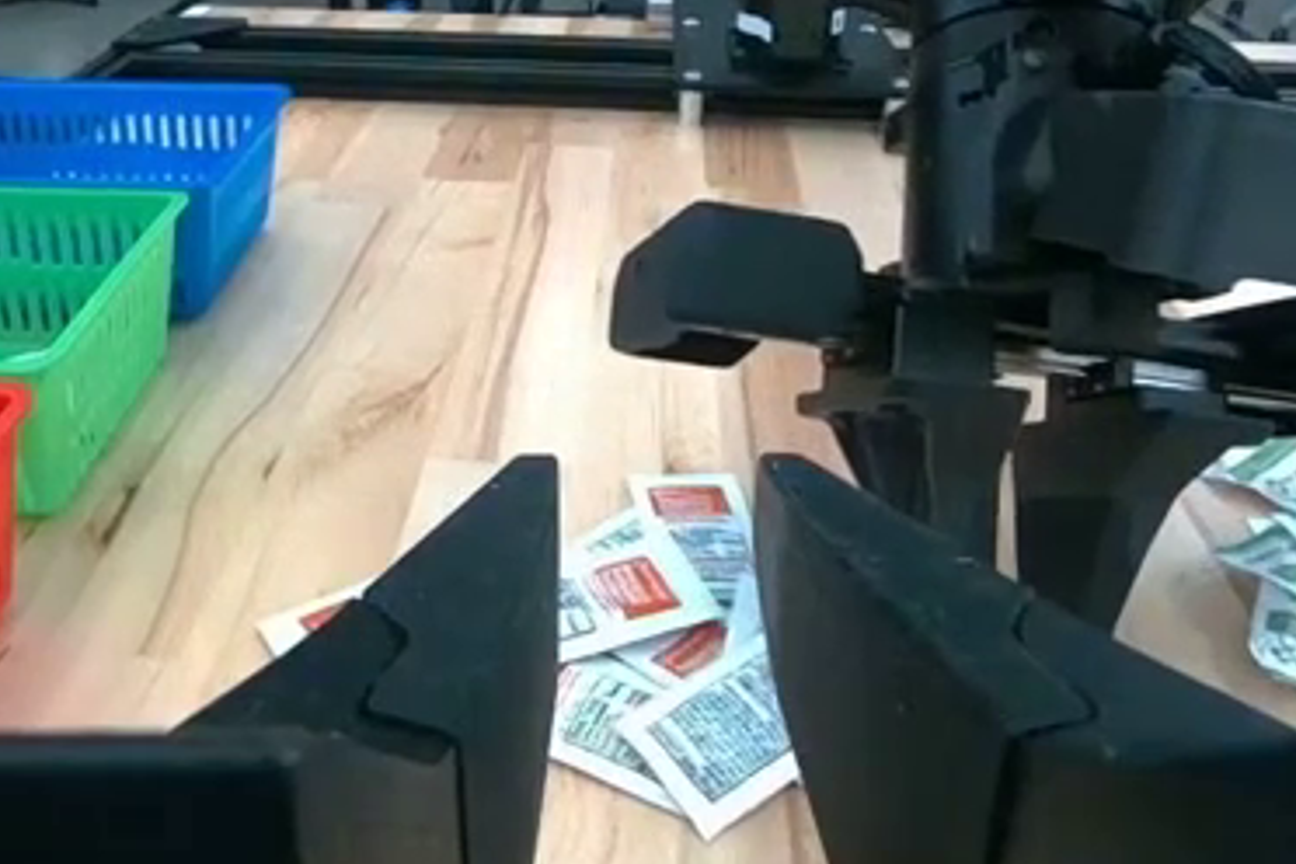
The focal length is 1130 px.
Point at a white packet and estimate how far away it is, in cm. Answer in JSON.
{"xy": [712, 743], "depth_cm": 24.4}
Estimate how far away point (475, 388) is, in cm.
37.1
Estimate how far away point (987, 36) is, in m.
0.215
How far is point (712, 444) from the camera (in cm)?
34.3
